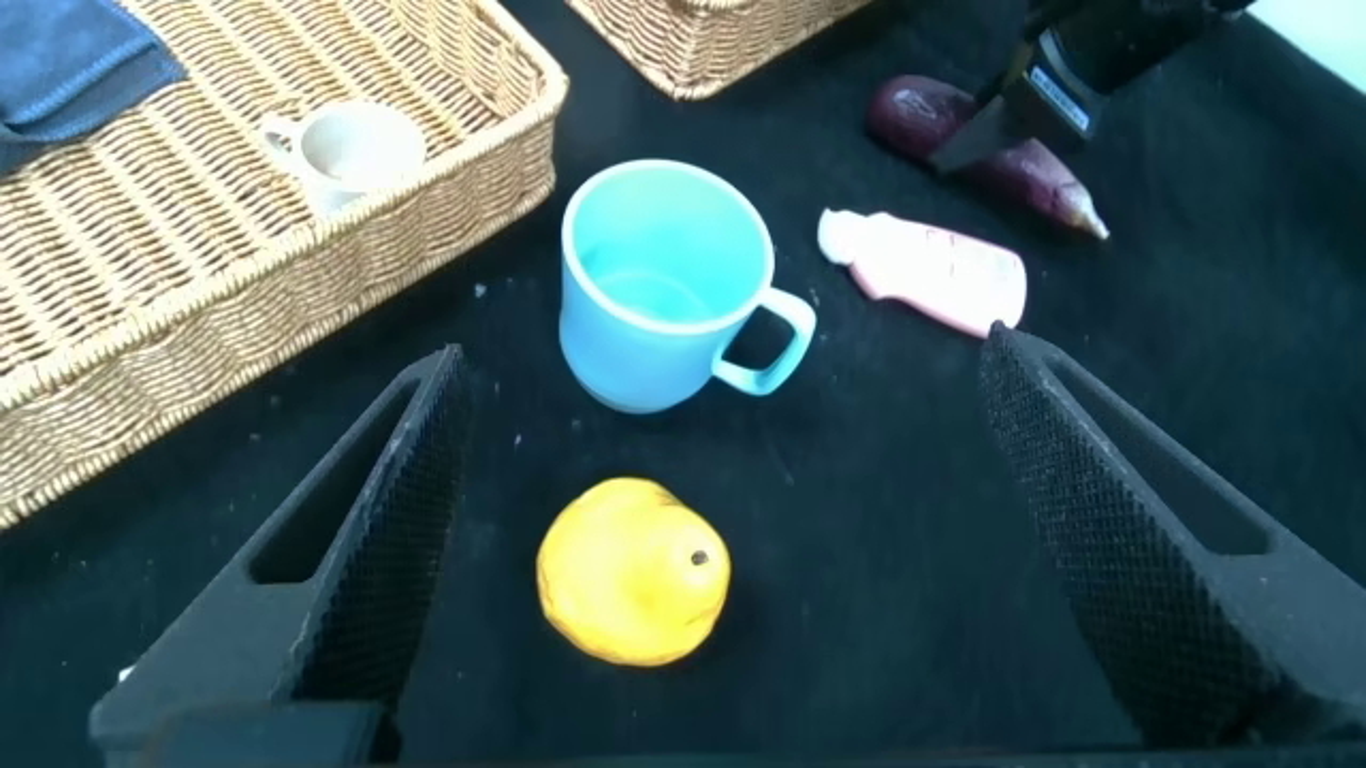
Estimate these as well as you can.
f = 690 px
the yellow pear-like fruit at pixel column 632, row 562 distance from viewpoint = 23.4cm.
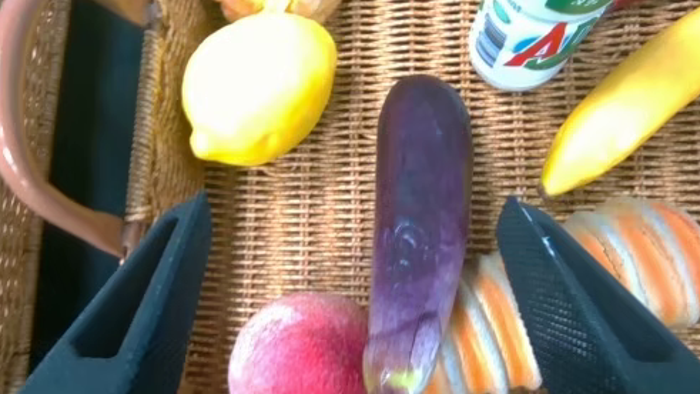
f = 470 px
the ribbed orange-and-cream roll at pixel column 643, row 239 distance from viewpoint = 19.6cm.
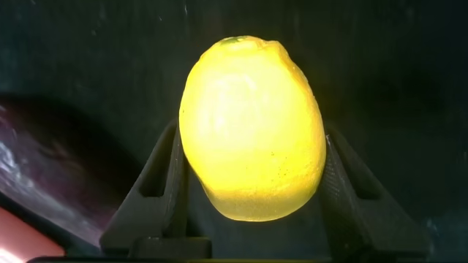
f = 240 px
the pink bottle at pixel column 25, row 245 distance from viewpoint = 16.7cm.
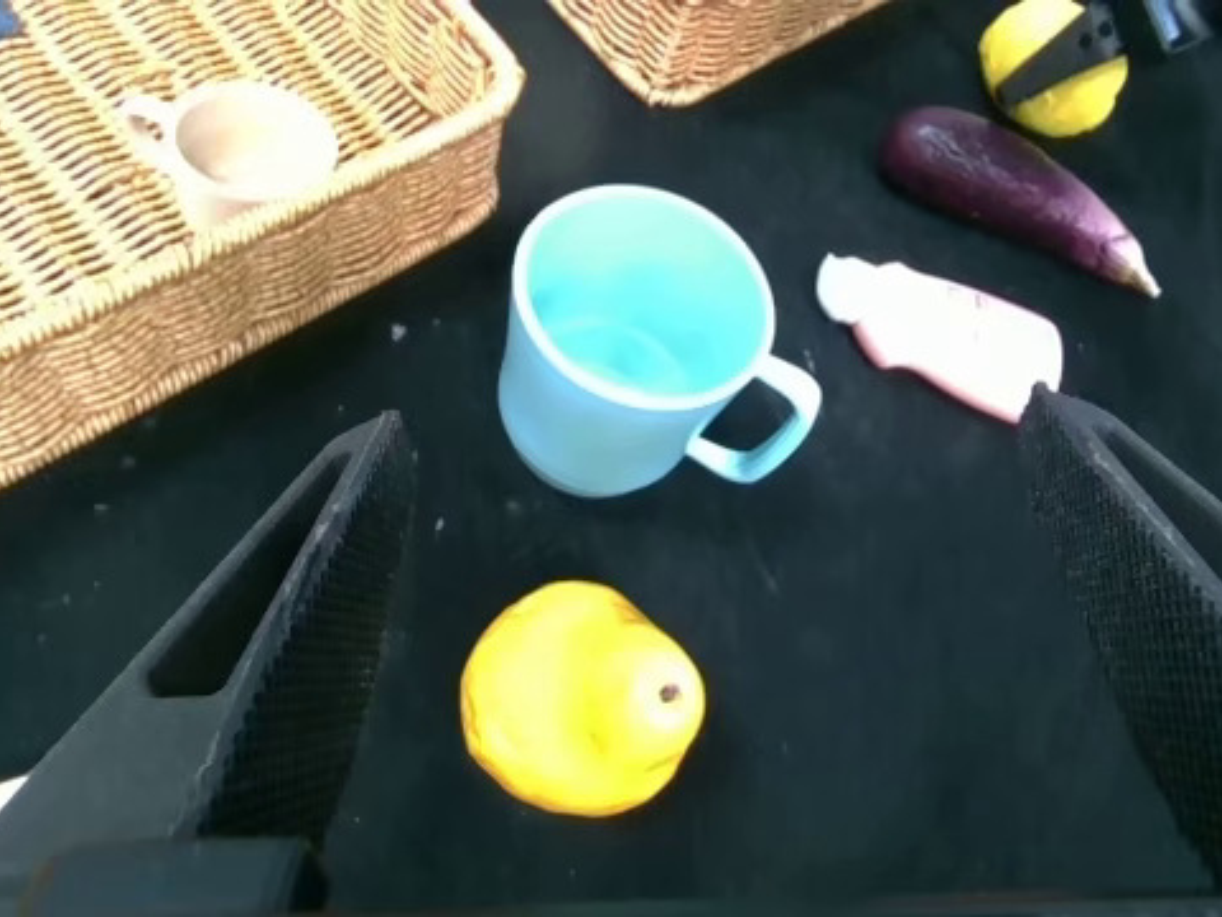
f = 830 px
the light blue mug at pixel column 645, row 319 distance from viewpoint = 31.1cm.
